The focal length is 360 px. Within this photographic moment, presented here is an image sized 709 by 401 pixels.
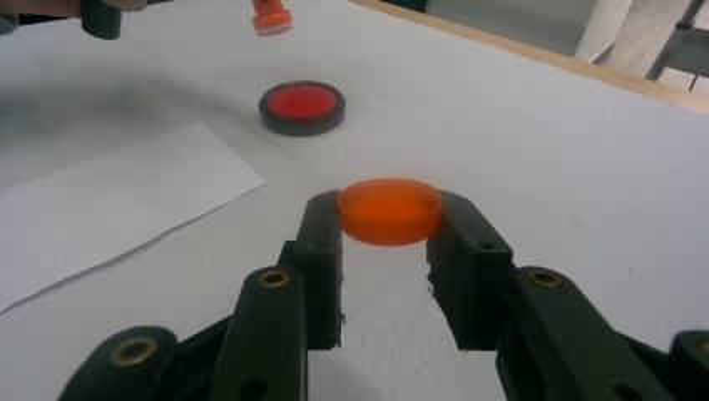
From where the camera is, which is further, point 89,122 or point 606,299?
point 89,122

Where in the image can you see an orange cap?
(388, 209)

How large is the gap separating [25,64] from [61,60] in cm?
2.9

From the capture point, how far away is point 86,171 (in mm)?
242

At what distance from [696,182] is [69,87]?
0.505 meters

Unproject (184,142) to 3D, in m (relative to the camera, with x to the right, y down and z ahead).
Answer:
(-0.126, -0.042, 0.269)

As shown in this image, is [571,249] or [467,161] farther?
[467,161]

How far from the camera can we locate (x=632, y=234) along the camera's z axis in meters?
0.209

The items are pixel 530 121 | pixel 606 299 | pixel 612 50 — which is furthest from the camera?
pixel 612 50

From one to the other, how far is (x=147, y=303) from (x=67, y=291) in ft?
0.138

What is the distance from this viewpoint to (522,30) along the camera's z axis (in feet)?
4.988

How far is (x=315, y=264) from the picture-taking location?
0.072m

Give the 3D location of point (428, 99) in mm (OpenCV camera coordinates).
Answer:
(67, -90, 323)

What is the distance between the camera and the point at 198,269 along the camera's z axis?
187 millimetres

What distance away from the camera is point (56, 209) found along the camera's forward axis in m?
0.216

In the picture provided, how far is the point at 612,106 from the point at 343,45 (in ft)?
0.895

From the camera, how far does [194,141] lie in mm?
270

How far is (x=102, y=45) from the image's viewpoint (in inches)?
15.60
